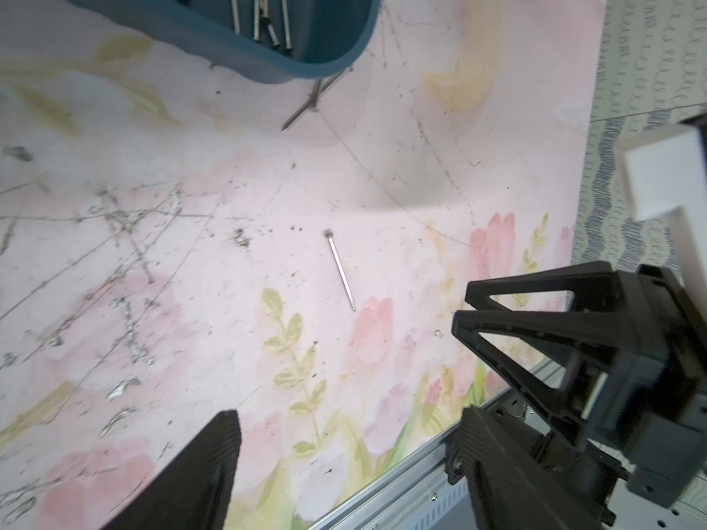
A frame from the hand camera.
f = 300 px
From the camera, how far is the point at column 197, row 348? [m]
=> 0.202 meters
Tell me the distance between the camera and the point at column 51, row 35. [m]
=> 0.137 meters
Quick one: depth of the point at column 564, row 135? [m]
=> 0.446 meters
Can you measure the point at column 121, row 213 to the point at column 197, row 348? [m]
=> 0.092 meters
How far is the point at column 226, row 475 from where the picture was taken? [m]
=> 0.087 meters
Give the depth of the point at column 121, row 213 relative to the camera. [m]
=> 0.165 meters
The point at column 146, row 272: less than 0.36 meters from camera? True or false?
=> true
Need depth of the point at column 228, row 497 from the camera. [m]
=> 0.089 meters
